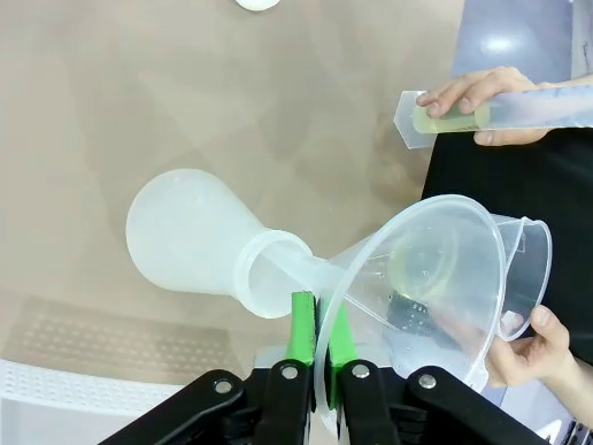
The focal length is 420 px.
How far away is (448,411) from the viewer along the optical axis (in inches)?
3.47

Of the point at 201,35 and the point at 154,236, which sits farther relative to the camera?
the point at 201,35

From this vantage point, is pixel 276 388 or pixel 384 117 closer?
pixel 276 388

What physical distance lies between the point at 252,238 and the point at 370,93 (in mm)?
305

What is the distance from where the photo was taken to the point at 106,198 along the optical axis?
0.32 metres

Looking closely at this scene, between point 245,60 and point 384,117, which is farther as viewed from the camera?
point 384,117

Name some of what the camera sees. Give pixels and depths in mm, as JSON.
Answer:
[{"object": "flask", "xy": [192, 242], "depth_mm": 262}, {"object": "worktop", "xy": [72, 104], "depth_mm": 289}, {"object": "funnel", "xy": [428, 277], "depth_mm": 178}]

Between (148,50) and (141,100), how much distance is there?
0.146 feet

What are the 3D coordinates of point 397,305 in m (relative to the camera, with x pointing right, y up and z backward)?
(0.046, -0.038, -0.183)

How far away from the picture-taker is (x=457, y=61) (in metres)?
1.76

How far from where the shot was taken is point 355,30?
1.415 feet

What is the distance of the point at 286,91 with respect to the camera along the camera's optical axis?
0.40m

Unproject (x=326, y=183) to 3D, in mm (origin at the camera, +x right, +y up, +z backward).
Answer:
(32, 41, -439)

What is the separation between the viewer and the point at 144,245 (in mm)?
313

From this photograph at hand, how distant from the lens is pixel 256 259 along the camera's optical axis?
0.690 feet

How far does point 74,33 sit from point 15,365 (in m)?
0.28

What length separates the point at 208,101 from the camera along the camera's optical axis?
0.35m

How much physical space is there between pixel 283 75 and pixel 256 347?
27.7 cm
